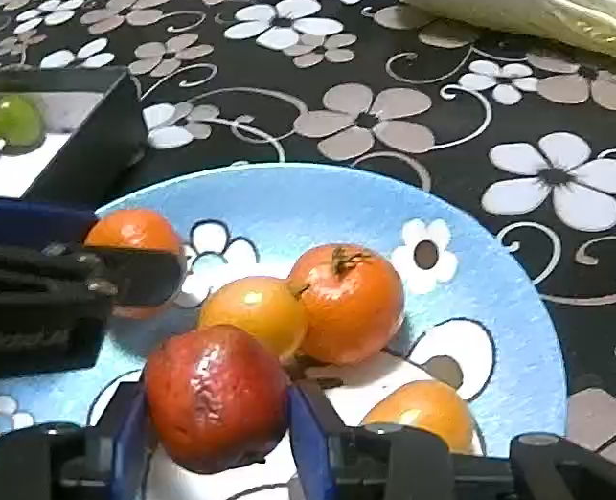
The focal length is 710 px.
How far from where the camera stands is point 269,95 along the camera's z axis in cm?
38.7

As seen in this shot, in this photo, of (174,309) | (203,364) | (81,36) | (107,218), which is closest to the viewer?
(203,364)

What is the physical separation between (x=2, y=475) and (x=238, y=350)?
66mm

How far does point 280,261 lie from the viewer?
280 millimetres

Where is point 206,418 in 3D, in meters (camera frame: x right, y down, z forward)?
(-0.019, 0.032, 0.131)

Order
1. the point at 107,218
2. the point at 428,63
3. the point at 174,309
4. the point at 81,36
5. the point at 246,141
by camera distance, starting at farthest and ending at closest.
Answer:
the point at 81,36 > the point at 428,63 > the point at 246,141 > the point at 174,309 > the point at 107,218

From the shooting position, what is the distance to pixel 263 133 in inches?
14.26

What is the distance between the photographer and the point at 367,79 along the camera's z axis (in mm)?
387

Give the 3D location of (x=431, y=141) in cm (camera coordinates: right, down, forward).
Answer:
(6.1, -5.2, 34.0)

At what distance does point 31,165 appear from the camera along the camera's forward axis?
1.185ft

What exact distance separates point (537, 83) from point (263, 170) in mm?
175

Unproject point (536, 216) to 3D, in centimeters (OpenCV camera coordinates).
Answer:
(9.8, -1.4, 29.5)

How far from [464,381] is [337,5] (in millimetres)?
308

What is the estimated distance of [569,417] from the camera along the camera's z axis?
0.23 metres

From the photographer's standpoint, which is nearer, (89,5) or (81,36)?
(81,36)

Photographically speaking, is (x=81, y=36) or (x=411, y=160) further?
(x=81, y=36)

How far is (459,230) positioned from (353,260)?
0.04 m

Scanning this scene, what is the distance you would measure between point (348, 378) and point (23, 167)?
223 mm

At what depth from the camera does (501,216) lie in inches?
11.72

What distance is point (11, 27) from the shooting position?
0.51 m

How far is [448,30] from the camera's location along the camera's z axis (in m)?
0.42

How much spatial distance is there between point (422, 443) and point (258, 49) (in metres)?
0.36

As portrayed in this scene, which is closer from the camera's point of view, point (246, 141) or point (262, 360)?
point (262, 360)
